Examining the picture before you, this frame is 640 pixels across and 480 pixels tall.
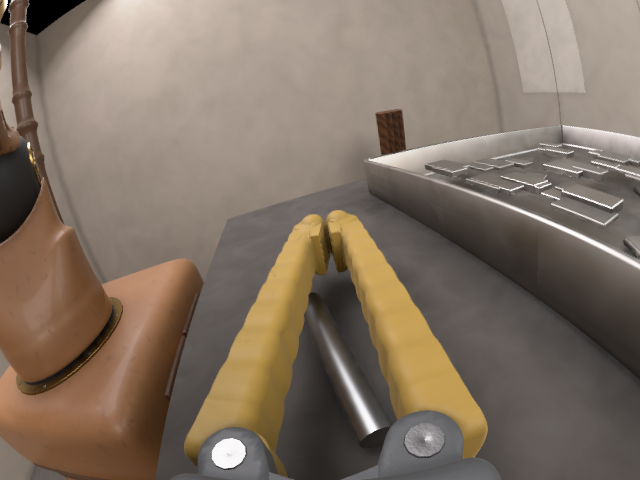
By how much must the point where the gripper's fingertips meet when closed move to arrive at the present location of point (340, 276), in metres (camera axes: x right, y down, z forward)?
(0.012, 0.035, 0.014)

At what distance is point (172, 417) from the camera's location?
0.438 ft

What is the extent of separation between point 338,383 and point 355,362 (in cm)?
1.6

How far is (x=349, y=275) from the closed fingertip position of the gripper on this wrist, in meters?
0.04

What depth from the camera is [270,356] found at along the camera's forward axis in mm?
93

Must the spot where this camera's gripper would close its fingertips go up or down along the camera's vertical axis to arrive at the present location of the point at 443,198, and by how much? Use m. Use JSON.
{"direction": "up", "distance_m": 0.036}

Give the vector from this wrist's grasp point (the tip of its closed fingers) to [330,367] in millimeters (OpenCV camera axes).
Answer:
(-1, 70, -96)

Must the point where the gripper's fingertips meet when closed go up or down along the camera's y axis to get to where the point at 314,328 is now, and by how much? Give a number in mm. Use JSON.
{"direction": "down", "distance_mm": 58}

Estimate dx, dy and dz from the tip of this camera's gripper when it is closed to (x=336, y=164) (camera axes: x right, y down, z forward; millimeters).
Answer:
(107, -521, 1641)

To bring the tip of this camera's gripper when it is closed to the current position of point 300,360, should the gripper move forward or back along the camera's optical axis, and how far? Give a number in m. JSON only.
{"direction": "back", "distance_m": 0.068}

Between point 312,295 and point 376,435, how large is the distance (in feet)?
0.38

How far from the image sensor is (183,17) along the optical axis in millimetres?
1281

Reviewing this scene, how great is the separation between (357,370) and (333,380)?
0.01 m

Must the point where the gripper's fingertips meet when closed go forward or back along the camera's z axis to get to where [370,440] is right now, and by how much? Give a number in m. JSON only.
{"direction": "back", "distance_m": 0.136}

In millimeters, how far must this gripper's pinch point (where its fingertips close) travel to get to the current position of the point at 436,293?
99

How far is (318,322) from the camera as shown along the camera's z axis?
0.17 m

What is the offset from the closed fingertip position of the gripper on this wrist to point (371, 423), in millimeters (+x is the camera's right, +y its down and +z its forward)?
(15, 80, -135)

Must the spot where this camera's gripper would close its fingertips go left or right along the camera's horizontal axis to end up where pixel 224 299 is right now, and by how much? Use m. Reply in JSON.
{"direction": "left", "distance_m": 0.100}

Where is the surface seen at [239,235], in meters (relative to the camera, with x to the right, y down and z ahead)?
(-0.127, -0.007, 0.425)

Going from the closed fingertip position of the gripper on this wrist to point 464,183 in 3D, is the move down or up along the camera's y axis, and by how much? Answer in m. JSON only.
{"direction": "up", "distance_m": 0.085}
